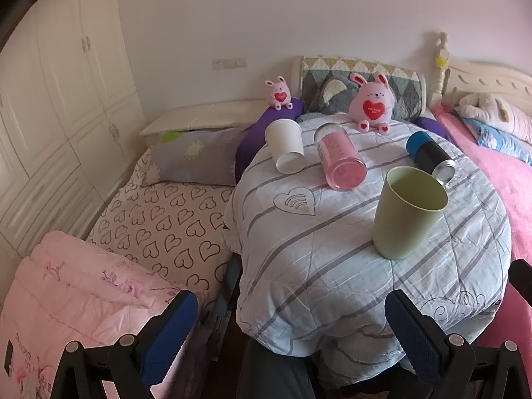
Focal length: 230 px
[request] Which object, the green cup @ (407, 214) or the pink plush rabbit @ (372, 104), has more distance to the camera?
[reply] pink plush rabbit
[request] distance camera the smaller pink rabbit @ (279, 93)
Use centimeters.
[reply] 93.7
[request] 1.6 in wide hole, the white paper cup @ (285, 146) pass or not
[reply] no
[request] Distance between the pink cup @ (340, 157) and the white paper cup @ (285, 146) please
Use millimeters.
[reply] 100
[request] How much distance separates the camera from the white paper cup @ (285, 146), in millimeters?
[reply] 371
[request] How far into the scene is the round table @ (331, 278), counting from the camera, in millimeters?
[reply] 271
